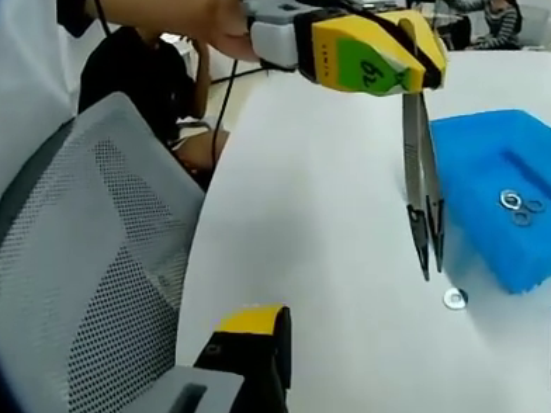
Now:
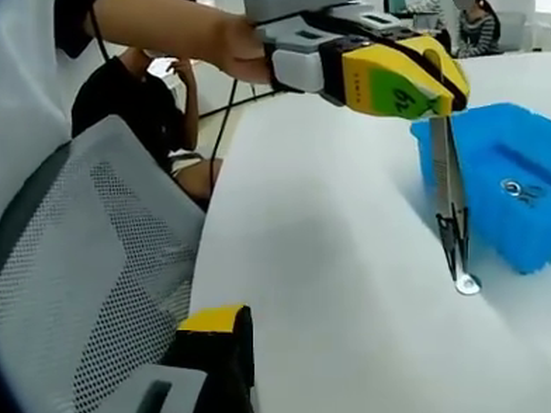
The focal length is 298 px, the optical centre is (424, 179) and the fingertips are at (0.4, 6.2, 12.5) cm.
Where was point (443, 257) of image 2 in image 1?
[415, 255]
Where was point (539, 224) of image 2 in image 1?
[533, 241]
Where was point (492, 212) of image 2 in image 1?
[487, 225]
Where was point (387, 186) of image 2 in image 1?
[386, 182]
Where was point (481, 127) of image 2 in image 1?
[490, 132]
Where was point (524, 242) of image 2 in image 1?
[518, 260]
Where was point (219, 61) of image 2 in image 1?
[211, 38]
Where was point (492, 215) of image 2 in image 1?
[487, 228]
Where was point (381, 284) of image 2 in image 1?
[365, 286]
